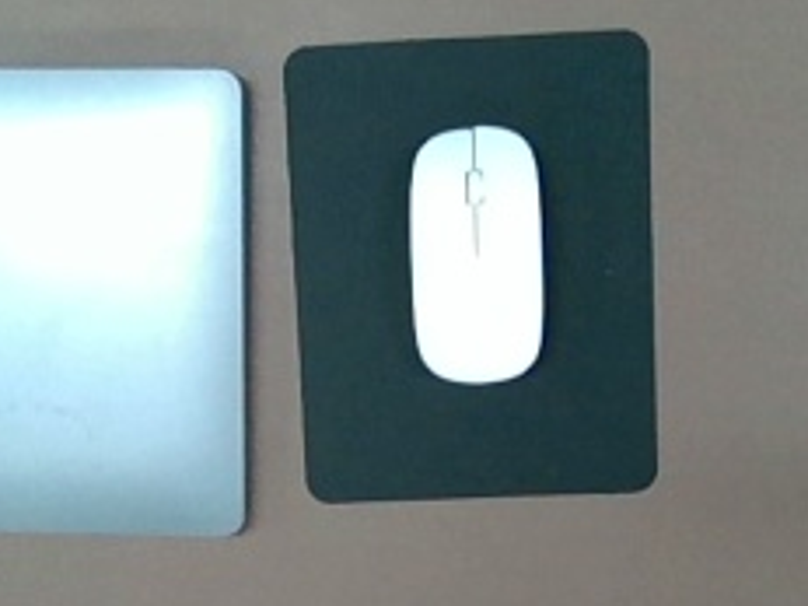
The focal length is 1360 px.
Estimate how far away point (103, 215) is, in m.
0.615
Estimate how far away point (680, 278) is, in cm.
62.1
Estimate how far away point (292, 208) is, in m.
0.621
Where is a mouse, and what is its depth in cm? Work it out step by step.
Position in the image: (477, 190)
Edge pixels: (477, 127), (477, 383)
Size in the image = 383 − 127 = 256 px
True size ≈ 11.4 cm
Depth = focal length × true size / size in the image = 1360 × 11.4 / 256 = 60.6 cm
